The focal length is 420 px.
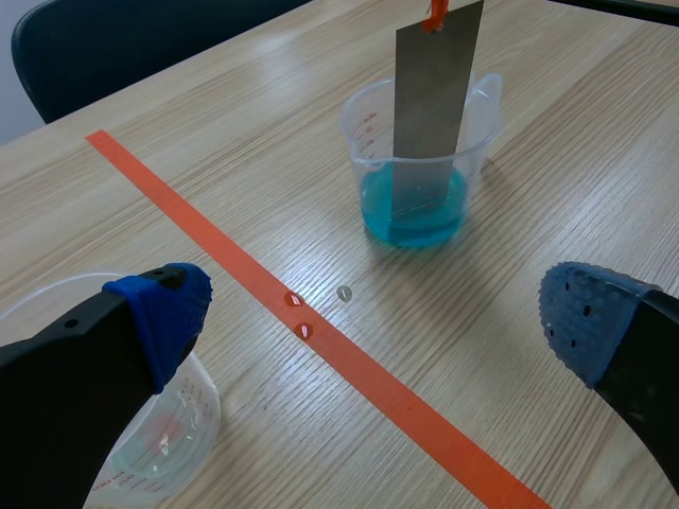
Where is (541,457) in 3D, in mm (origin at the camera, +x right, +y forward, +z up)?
(97, 203, -96)

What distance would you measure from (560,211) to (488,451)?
0.184 m

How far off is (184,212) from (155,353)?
271mm

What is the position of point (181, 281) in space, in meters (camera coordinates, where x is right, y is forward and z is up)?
(-0.038, 0.098, -0.004)

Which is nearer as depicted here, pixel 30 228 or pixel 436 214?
pixel 436 214

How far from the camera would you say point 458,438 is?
8.34 inches

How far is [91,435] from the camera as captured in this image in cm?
7.6

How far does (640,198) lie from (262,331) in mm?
286

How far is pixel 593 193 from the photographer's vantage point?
0.310 meters

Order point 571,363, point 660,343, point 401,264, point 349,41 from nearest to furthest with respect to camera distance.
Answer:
point 660,343 < point 571,363 < point 401,264 < point 349,41

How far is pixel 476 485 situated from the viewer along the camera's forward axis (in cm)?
19.8

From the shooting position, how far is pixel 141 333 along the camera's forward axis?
87 mm

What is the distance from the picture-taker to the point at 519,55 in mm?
449

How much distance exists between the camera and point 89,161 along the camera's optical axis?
399mm

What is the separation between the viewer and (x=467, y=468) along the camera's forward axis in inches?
7.99

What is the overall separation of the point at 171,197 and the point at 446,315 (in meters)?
0.246

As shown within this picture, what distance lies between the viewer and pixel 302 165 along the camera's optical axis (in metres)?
0.364

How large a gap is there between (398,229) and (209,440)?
0.549 feet

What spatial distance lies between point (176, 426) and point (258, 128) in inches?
12.07

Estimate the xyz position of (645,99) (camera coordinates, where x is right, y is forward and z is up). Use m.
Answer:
(0.278, 0.379, 0.151)

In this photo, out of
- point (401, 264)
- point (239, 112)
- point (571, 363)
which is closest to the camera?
point (571, 363)

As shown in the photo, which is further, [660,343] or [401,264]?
[401,264]

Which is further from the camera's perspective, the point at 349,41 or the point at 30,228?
the point at 349,41
